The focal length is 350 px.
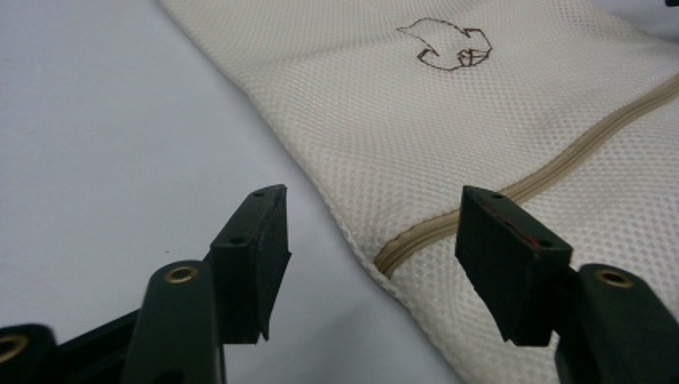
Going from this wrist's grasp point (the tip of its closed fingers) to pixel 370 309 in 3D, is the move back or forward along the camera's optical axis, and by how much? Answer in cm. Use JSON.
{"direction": "forward", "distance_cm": 2.7}

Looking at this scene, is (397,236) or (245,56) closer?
(397,236)

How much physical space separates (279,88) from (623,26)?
284 millimetres

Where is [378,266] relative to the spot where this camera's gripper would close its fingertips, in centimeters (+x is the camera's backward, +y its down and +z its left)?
(-3.6, 2.4, -0.7)

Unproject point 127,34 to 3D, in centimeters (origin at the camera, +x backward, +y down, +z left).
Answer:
(-24.9, -11.4, 15.3)

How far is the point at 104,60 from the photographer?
0.755 feet

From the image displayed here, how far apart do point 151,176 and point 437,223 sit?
143 millimetres

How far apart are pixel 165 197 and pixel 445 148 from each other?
0.149 meters

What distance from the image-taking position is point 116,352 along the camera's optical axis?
0.062 m

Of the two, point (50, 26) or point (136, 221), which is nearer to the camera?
point (136, 221)

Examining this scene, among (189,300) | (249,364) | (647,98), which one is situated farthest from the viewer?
(647,98)

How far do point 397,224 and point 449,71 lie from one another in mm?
135

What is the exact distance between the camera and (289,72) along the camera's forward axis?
22.8 centimetres

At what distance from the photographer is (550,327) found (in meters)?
0.073

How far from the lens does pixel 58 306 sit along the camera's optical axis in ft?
0.444

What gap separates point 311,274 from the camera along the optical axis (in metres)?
0.148

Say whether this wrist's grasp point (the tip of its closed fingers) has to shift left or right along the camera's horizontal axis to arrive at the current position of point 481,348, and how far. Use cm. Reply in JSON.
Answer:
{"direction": "right", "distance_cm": 3.7}

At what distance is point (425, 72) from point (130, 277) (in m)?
0.209

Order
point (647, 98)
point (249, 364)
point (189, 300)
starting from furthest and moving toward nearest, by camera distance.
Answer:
point (647, 98)
point (249, 364)
point (189, 300)

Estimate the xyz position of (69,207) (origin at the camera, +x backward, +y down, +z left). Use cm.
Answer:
(-16.2, 0.7, 12.7)

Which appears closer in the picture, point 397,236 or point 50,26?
point 397,236

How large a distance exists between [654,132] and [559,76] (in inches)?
2.64

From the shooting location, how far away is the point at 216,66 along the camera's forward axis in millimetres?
231

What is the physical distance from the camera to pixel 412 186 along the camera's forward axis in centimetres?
17.7

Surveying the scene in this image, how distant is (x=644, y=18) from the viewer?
0.992 ft

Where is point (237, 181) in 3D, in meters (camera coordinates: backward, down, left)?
(-0.175, -0.005, 0.051)

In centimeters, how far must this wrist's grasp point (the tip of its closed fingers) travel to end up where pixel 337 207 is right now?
5.5
